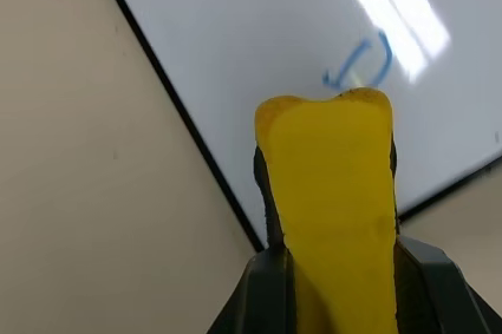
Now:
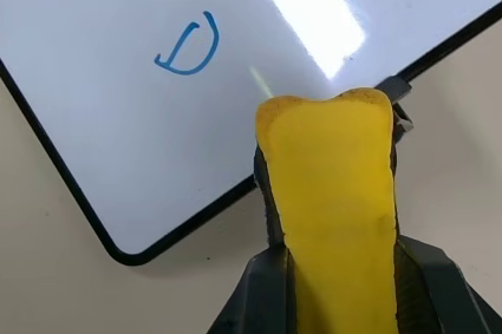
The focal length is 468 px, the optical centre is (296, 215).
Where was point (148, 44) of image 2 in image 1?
[316, 60]
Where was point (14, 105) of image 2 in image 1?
[178, 120]
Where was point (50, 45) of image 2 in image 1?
[217, 62]
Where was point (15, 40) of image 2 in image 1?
[184, 57]
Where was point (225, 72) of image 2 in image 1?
[396, 92]
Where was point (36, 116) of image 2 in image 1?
[200, 131]
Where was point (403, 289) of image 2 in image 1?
on the gripper
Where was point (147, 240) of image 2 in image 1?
hidden
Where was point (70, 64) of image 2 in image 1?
[236, 81]
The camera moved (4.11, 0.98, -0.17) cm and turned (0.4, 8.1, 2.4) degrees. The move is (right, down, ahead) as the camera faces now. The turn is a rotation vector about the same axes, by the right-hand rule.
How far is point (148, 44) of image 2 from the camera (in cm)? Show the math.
Match in image 1: (316, 60)
Lens distortion: small
Without the rotation = (316, 60) rotated by (-0.4, -8.1, -2.4) degrees = (243, 64)
Shift in x = 243 - 148 = 95 px
Pixels from centre = 243 - 296 = -53 px
Depth = (focal length × move right - pixels from centre × move ahead) / shift = (468 × 4.11 - (-53) × (-0.17)) / 95 = (1923.48 - 9.01) / 95 = 1914.47 / 95 = 20.2 cm
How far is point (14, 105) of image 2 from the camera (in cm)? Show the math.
Match in image 1: (178, 120)
Lens distortion: small
Without the rotation = (178, 120) rotated by (-0.4, -8.1, -2.4) degrees = (101, 126)
Shift in x = 101 - 14 = 87 px
Pixels from centre = 101 - 296 = -195 px
Depth = (focal length × move right - pixels from centre × move ahead) / shift = (468 × 4.11 - (-195) × (-0.17)) / 87 = (1923.48 - 33.15) / 87 = 1890.33 / 87 = 21.7 cm
